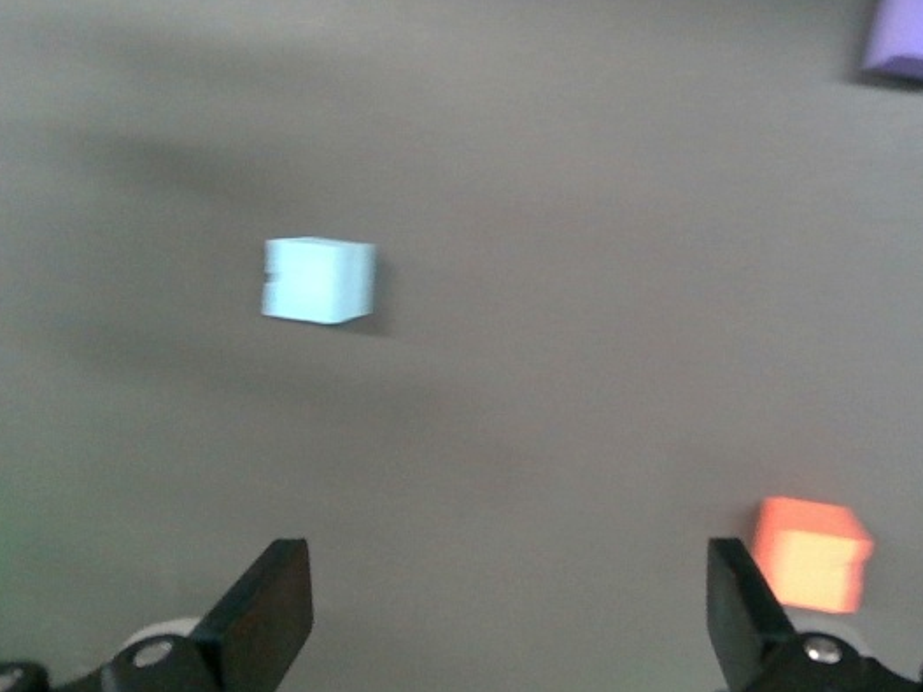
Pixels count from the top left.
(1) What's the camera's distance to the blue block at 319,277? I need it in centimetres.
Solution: The blue block at 319,277 sits about 54.6 centimetres away.
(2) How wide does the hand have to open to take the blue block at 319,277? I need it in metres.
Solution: About 0.085 metres.
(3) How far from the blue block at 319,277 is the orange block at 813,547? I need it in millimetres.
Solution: About 442 millimetres, straight-line.
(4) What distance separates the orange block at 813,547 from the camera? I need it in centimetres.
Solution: Somewhere near 51.9 centimetres.
